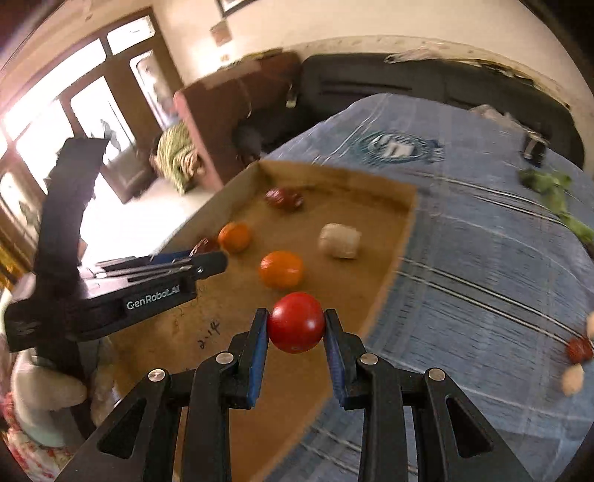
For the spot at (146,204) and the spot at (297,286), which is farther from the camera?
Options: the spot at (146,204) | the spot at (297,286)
the spot at (146,204)
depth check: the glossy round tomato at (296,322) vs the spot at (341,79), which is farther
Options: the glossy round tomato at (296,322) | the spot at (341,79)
the spot at (341,79)
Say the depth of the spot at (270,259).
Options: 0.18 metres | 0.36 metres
0.18 metres
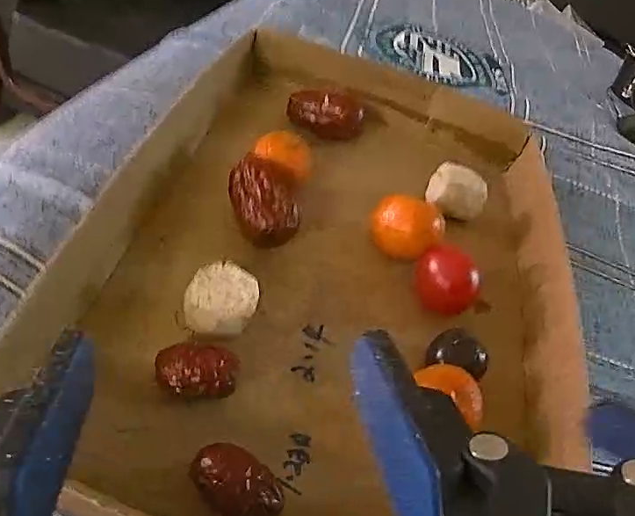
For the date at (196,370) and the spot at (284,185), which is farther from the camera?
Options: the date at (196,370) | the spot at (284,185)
the spot at (284,185)
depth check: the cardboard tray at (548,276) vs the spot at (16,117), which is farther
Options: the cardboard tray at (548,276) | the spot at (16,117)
the spot at (16,117)
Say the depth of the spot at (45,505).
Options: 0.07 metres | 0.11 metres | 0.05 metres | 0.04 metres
0.07 metres
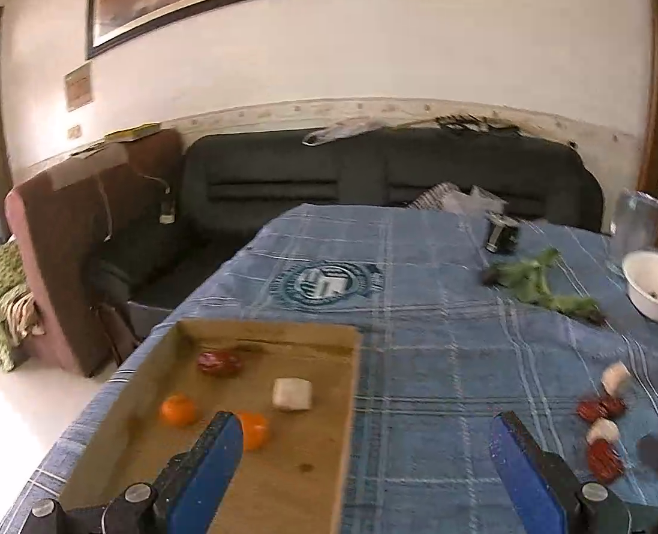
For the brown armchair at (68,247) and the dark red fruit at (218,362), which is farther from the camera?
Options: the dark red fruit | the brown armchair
the brown armchair
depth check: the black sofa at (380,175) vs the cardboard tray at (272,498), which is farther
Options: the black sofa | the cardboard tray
the black sofa
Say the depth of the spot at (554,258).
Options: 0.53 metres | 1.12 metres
0.53 metres
